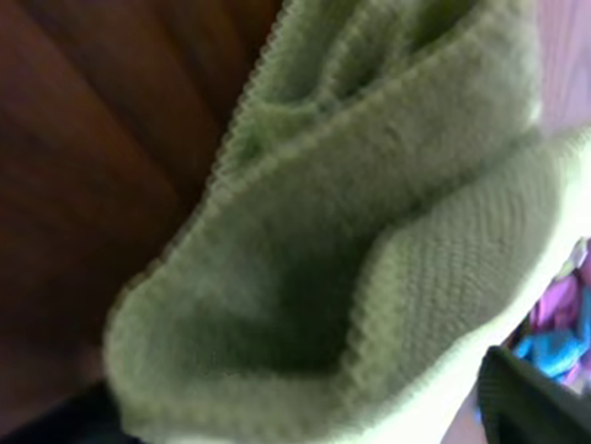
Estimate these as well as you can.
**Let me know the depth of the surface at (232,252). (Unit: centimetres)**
8 cm

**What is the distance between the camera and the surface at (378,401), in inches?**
3 in

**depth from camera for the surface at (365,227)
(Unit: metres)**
0.08 m

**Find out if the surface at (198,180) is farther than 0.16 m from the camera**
No

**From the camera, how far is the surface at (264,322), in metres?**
0.08 m

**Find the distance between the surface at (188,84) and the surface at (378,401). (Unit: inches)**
3 in

